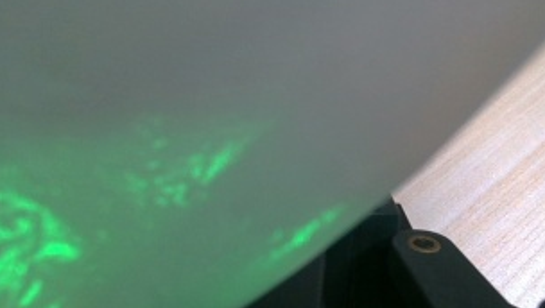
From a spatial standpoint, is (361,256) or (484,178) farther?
(484,178)

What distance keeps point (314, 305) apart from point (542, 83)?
5.37 inches

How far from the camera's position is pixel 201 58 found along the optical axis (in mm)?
153

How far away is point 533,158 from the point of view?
0.125m

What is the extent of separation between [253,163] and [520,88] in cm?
10.5

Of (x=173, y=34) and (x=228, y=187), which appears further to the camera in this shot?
(x=173, y=34)

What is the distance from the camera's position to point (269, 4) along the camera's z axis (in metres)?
0.165

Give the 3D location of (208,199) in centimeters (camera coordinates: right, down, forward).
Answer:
(-1.6, 1.2, 10.1)

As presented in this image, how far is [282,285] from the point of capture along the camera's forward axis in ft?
0.211

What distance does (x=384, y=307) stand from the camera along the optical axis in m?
0.076

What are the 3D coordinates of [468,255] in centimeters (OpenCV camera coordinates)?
(5.6, 2.9, 10.6)

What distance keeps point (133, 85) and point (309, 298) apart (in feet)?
0.373

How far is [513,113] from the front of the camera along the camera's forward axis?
0.440 feet

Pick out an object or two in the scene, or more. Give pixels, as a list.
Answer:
- bag [196,85]

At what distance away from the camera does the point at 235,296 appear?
66mm

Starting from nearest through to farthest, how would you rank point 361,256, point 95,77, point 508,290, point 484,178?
point 361,256 → point 508,290 → point 484,178 → point 95,77

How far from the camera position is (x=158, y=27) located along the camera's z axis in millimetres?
161
